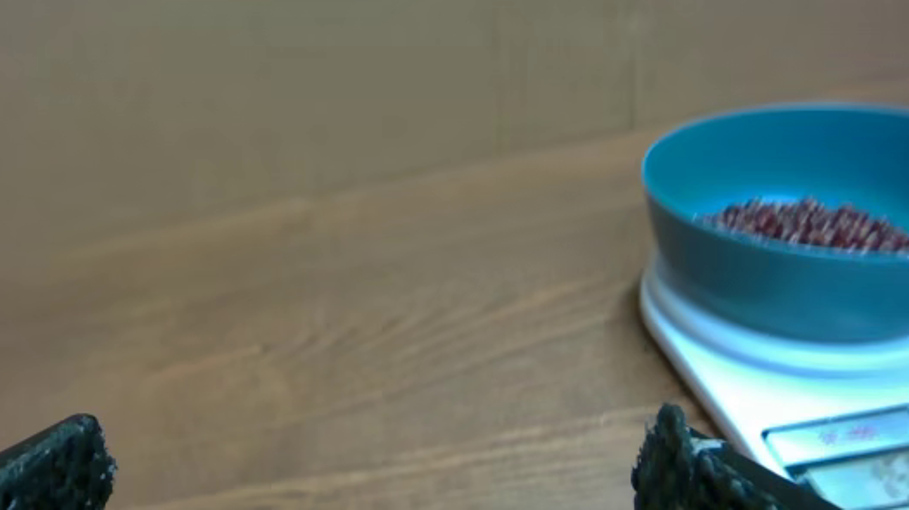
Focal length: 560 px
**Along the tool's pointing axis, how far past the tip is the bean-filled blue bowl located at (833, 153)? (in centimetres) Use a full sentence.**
Projected onto the approach axis, the distance from the fingertips to the bean-filled blue bowl located at (833, 153) comes to 25.7 cm.

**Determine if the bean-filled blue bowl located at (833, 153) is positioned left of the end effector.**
No

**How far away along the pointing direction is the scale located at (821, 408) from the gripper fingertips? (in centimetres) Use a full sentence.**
For the fingertips to be even with the scale located at (821, 408), the arm must advance 12.9 cm.

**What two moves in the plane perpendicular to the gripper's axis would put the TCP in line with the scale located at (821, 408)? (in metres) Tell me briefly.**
Shift 0.204 m right and 0.108 m down.

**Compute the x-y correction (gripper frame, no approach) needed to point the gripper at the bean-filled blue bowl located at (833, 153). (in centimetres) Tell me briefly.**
Go 27.2 cm right and 2.4 cm down.

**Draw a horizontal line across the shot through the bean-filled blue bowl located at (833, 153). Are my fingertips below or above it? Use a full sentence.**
The fingertips appear below the bean-filled blue bowl located at (833, 153) in the shot.

